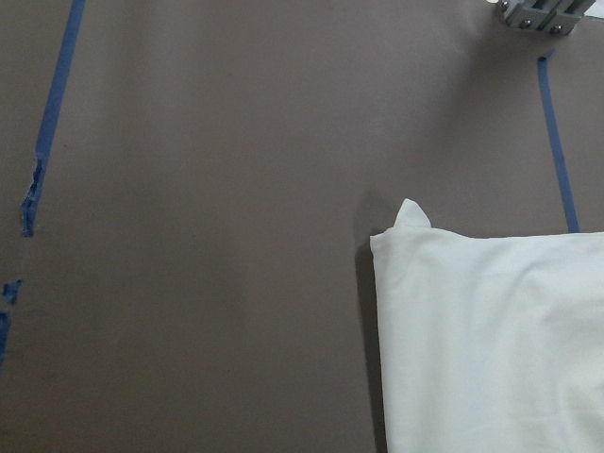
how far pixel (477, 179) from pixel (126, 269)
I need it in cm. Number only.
26.7

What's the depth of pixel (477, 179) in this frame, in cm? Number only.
34.8

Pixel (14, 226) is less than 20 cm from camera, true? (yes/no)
no

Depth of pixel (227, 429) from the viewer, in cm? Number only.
25.8

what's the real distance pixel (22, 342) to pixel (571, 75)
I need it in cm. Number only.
48.5

